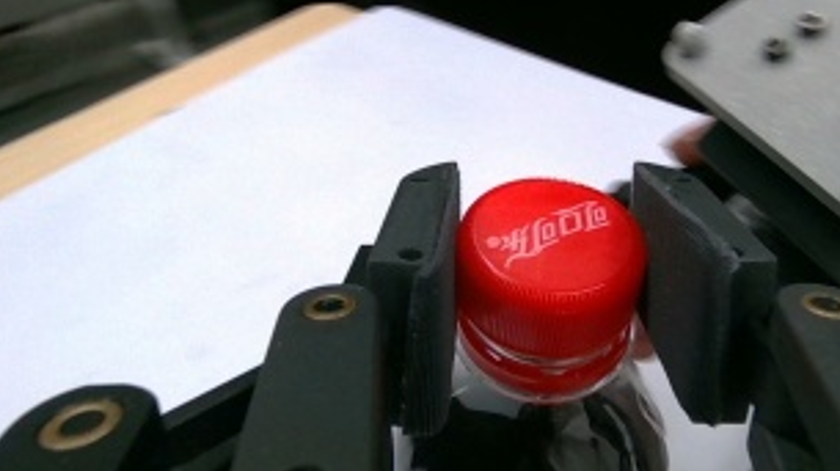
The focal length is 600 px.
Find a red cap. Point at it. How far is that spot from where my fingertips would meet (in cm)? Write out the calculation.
Where the fingertips would meet: at (560, 220), depth ≈ 11.2 cm
Red cap: at (549, 257), depth ≈ 9.3 cm
Forward = object depth - fingertip depth = 9.3 - 11.2 = -1.9 cm
Right of the fingertips ≈ -0.3 cm
Down from the fingertips ≈ 0.6 cm
Total distance = sqrt(forward^2 + right^2 + down^2) = sqrt((-1.9)^2 + (-0.3)^2 + 0.6^2) = 2.0 cm
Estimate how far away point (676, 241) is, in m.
0.091
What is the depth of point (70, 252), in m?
0.375
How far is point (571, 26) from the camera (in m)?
1.120
